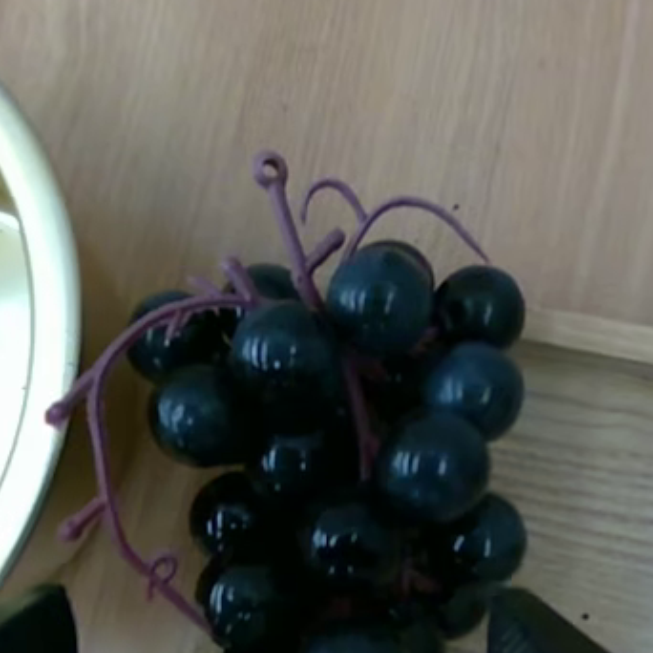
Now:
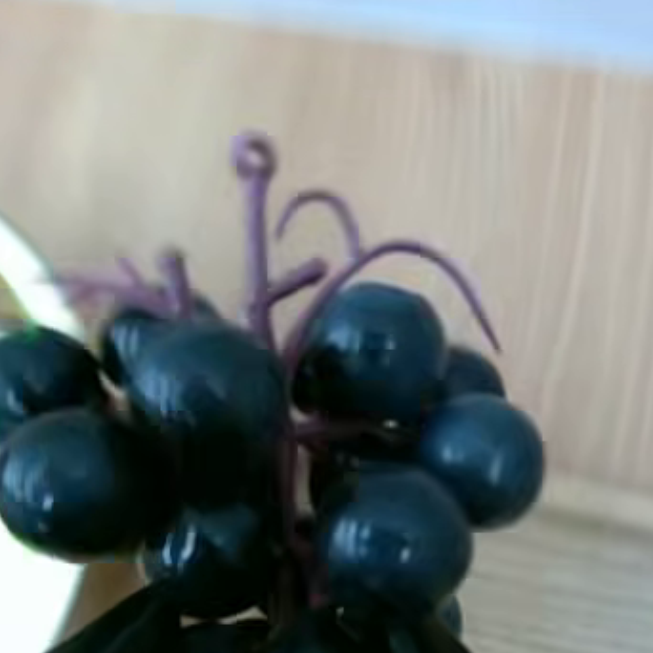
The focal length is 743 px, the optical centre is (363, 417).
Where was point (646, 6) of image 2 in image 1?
out of view
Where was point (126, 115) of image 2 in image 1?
out of view
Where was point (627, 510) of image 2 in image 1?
out of view
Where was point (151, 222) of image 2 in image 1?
[132, 66]
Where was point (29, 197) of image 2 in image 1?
out of view
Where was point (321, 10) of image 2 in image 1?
out of view
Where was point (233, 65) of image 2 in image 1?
out of view
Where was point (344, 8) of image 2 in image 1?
out of view
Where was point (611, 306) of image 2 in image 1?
out of view
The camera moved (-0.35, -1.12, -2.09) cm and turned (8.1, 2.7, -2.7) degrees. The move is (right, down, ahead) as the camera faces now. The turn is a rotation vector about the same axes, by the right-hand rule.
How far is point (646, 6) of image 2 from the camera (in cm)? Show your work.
In image 1: out of view, so can't triangulate
Depth by eye ≈ 22.7 cm
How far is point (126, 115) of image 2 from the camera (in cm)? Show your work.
In image 1: out of view, so can't triangulate
Depth by eye ≈ 26.8 cm
